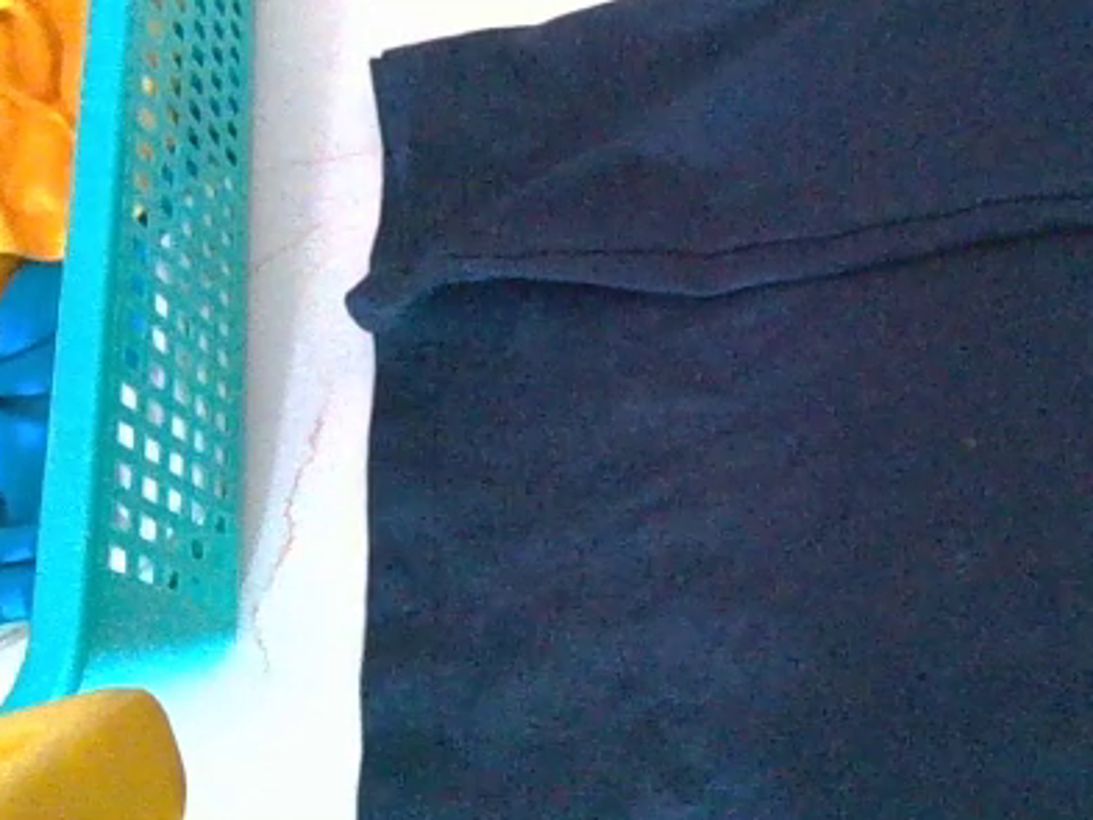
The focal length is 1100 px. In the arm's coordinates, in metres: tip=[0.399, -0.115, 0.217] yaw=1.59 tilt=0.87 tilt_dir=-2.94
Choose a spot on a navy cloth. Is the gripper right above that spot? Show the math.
Navy cloth: pixel (985, 346)
Where the gripper would land: (898, 777)
Offset right in the picture ≈ 0.033 m
Offset up in the picture ≈ 0.109 m
Picture right, in the arm's axes = (cos(yaw), sin(yaw)) = (cos(1.59), sin(1.59)) = (-0.019, 1.000)
Picture up, in the arm's axes = (-sin(yaw), cos(yaw)) = (-1.000, -0.019)
Move = offset right × picture right + offset up × picture up = 0.033 × (-0.019, 1.000) + 0.109 × (-1.000, -0.019) = (-0.110, 0.031) m
Target = tip + move = (0.399, -0.115) + (-0.110, 0.031) = (0.289, -0.084) m
Length of the move = √((-0.110)² + 0.031²) = 0.114 m
Lined up (within 0.02 m)? 0.114 ≥ 0.02, so no
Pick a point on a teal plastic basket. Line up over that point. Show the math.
Teal plastic basket: pixel (137, 562)
Where the gripper would land: (898, 777)
Offset right in the picture ≈ -0.179 m
Offset up in the picture ≈ 0.051 m
Picture right, in the arm's axes = (cos(yaw), sin(yaw)) = (cos(1.59), sin(1.59)) = (-0.019, 1.000)
Picture up, in the arm's axes = (-sin(yaw), cos(yaw)) = (-1.000, -0.019)
Move = offset right × picture right + offset up × picture up = -0.179 × (-0.019, 1.000) + 0.051 × (-1.000, -0.019) = (-0.048, -0.180) m
Target = tip + move = (0.399, -0.115) + (-0.048, -0.180) = (0.351, -0.295) m
Length of the move = √((-0.048)² + (-0.180)²) = 0.186 m
Lined up to begin with (within 0.02 m)? 0.186 ≥ 0.02, so no
